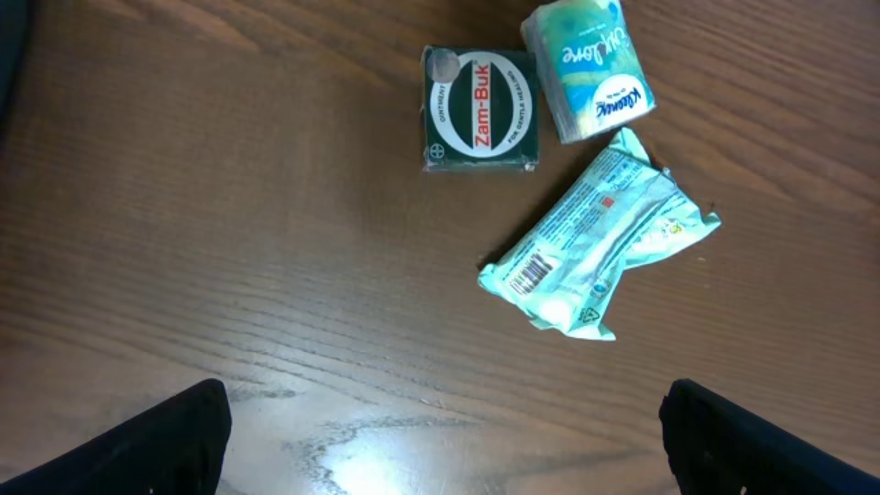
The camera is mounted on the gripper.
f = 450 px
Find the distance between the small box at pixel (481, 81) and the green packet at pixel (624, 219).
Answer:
107 mm.
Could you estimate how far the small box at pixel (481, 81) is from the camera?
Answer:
237 mm.
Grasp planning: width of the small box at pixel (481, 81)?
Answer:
61 mm.
